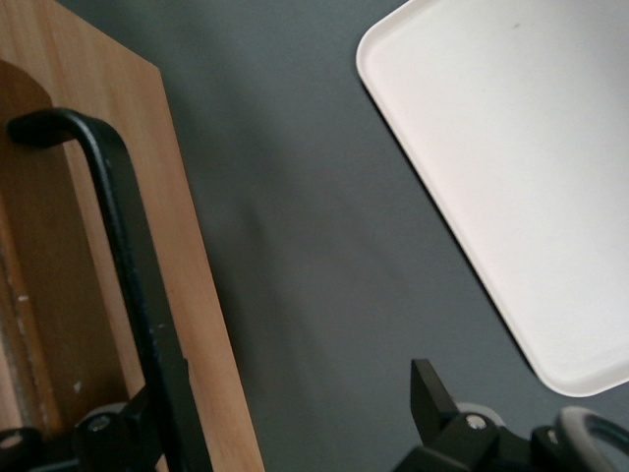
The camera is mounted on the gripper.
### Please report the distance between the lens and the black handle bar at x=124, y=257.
10.5 centimetres.

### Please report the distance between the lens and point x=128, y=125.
19.0 centimetres.

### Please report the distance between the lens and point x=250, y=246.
39.4 centimetres.

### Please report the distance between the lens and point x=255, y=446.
22.0 centimetres.

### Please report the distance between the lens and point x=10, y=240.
10.8 centimetres.

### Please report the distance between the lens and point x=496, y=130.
33.8 centimetres.

